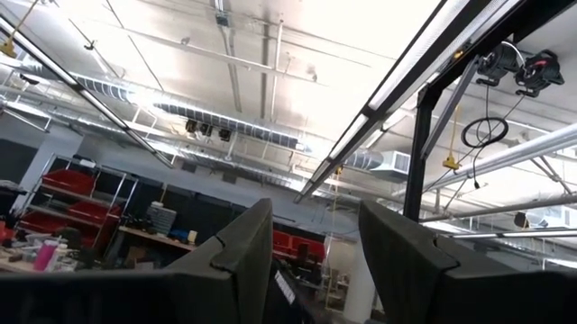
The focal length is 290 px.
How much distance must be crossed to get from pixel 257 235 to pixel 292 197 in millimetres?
5172

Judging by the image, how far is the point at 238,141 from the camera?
4.63 meters

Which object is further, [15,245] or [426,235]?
[15,245]

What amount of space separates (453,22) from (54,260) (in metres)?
2.50

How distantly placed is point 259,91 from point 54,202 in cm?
326.5

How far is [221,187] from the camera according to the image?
5015mm

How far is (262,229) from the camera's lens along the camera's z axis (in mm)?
82

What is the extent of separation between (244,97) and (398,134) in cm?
194.5

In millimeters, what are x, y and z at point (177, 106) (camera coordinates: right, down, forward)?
(-1479, -760, 3800)

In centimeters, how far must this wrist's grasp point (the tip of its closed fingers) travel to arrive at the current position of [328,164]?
324.5

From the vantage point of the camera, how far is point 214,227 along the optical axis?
14.758 feet

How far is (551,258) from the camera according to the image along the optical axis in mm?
4804

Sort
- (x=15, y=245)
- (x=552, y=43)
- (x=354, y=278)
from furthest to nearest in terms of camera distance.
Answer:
(x=354, y=278)
(x=15, y=245)
(x=552, y=43)

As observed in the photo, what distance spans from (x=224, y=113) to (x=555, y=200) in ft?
12.93

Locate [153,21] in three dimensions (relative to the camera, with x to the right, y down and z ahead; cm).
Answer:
(-127.8, -134.4, 270.3)

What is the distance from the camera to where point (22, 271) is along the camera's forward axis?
1674 millimetres

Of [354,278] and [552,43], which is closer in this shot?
[552,43]

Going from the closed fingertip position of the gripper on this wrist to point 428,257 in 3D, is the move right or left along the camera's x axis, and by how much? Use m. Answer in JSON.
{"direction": "right", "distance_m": 0.020}

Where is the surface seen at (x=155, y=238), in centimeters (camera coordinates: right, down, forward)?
(-183.7, 100.0, 395.4)

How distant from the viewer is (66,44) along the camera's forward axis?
344.1 centimetres

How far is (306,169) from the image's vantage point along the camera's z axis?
4.82 meters

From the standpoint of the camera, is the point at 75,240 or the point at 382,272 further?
the point at 75,240

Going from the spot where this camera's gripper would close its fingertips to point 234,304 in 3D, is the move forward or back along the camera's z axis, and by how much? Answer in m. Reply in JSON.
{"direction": "back", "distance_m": 0.051}

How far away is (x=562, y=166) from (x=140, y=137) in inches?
216.87

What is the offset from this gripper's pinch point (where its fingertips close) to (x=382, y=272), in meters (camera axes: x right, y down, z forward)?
(0.017, 0.013, -0.023)

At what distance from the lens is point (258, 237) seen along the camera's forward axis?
7.7cm

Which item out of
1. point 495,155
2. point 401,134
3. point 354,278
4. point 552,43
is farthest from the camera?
point 354,278
